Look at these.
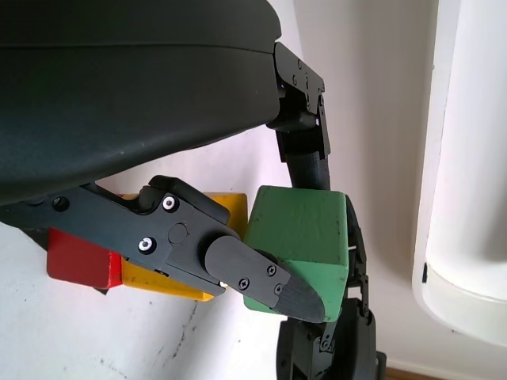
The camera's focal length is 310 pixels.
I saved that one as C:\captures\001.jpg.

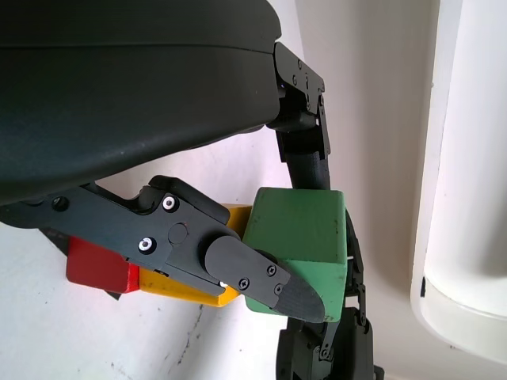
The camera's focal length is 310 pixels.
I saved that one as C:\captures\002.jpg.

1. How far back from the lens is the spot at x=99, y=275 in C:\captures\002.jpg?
About 14.6 cm from the camera.
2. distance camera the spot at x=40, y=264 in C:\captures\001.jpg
Looks like 14.1 cm.
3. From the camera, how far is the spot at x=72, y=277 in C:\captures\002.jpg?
15.1 cm from the camera.
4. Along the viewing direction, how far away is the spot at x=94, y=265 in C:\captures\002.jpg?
About 14.7 cm.
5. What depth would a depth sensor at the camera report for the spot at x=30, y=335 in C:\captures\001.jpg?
I'd say 13.8 cm.
